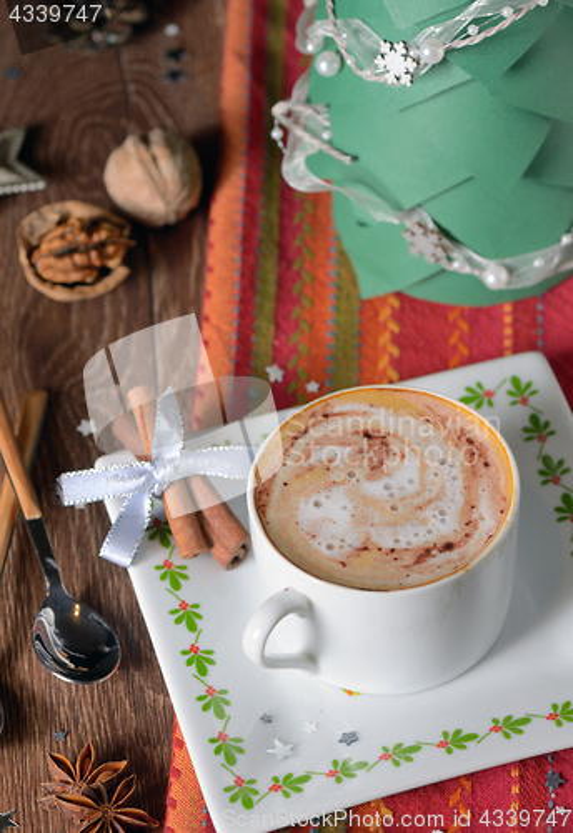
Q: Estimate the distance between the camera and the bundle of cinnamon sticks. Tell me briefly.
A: Around 0.450 m.
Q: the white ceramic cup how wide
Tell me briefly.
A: Around 0.082 m, I'd say.
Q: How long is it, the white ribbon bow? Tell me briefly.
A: It's 0.069 m long.
